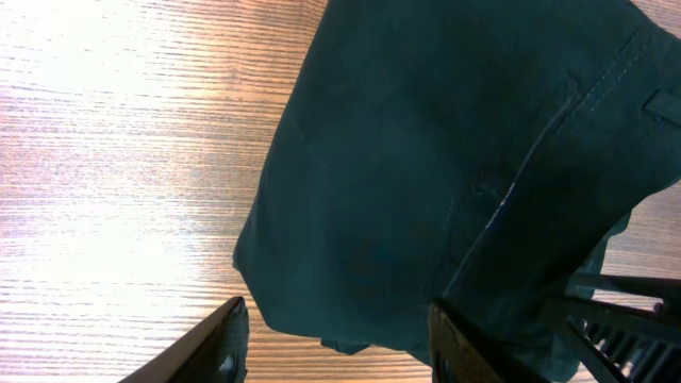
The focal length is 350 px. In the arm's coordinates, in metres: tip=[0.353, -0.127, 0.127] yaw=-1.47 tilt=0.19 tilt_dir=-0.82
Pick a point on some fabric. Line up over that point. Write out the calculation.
Fabric: at (474, 145)
Where the gripper would land: (307, 173)
Error right in the image ≈ 0.106 m
Error up in the image ≈ 0.018 m
Image right, in the arm's axes = (cos(yaw), sin(yaw)) = (cos(-1.47), sin(-1.47)) = (0.101, -0.995)
Image up, in the arm's axes = (-sin(yaw), cos(yaw)) = (0.995, 0.101)
Move = error right × image right + error up × image up = 0.106 × (0.101, -0.995) + 0.018 × (0.995, 0.101) = (0.029, -0.104) m
Target = tip + move = (0.353, -0.127) + (0.029, -0.104) = (0.382, -0.231) m
Distance to move = √(0.029² + (-0.104)²) = 0.108 m
Lined up before moving (within 0.02 m)? 0.108 ≥ 0.02, so no
